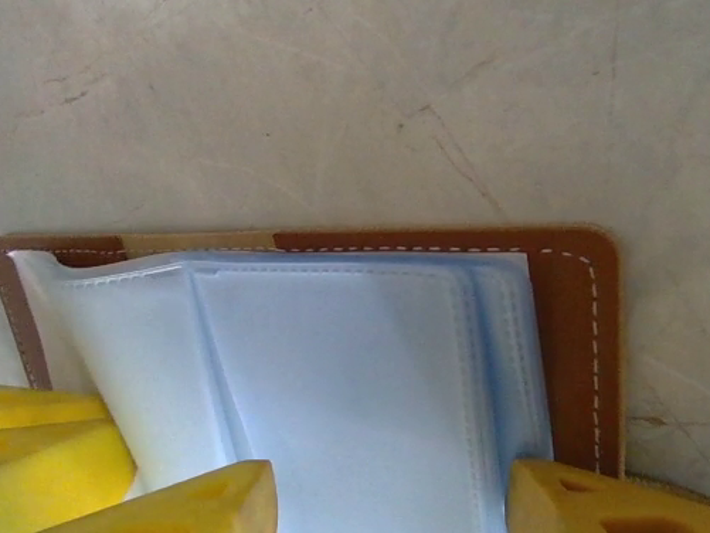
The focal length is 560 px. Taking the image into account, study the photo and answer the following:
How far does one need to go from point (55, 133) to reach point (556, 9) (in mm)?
109

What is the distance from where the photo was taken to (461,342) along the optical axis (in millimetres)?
85

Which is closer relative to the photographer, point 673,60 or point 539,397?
point 673,60

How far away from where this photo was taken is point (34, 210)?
0.143 m

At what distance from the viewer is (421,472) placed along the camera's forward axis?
96 millimetres

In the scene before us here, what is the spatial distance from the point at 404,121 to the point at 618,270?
38mm

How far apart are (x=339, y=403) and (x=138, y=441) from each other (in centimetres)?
6.2

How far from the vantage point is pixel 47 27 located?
117mm

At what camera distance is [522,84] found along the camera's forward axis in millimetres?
73

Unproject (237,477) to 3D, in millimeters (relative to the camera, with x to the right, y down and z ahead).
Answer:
(-18, 31, 83)

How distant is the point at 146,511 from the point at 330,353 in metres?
0.037

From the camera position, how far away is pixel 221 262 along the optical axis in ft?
0.339

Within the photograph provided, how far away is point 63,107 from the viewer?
0.123 metres

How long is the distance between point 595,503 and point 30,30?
13.6 cm

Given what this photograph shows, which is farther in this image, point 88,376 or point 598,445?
point 88,376

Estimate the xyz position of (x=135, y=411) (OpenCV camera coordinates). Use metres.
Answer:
(-0.051, 0.034, 0.131)

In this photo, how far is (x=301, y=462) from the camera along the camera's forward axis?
0.111 meters

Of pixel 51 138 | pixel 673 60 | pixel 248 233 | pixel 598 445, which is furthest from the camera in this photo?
pixel 51 138

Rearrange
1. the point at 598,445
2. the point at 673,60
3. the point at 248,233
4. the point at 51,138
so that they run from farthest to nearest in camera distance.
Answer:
1. the point at 51,138
2. the point at 248,233
3. the point at 598,445
4. the point at 673,60

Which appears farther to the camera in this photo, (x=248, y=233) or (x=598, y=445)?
(x=248, y=233)

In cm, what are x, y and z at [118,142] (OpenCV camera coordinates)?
(-4.9, -2.6, 11.8)

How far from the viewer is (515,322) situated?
8.2cm
